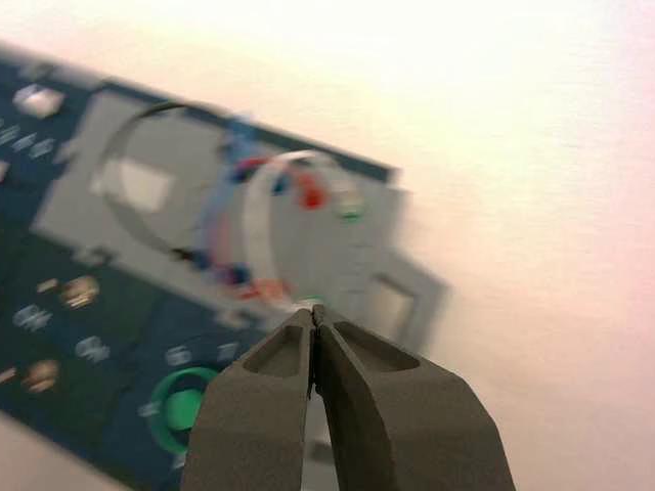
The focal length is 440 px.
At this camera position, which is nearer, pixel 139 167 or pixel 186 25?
pixel 139 167

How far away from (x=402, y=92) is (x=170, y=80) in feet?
0.627

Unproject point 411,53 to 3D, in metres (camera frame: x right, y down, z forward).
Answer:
(0.065, -0.150, 0.347)

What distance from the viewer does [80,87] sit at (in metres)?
0.271

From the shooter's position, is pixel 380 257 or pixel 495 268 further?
pixel 495 268

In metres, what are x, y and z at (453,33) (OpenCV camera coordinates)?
(0.097, -0.165, 0.348)

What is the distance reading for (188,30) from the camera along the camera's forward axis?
363 millimetres

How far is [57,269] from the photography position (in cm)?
25.0

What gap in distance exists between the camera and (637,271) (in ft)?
1.016

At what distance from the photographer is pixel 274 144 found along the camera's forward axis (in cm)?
25.5

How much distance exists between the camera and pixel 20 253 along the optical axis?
0.831ft

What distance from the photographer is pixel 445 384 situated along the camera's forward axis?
8.5 centimetres

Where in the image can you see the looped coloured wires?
(266,219)

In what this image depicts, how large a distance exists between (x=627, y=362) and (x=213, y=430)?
31.7cm

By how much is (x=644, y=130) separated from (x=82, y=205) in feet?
1.257

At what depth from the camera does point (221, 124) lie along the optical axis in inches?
10.21

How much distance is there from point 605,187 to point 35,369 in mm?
391

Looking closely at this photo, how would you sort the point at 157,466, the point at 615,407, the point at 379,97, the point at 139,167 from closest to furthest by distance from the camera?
1. the point at 157,466
2. the point at 139,167
3. the point at 615,407
4. the point at 379,97
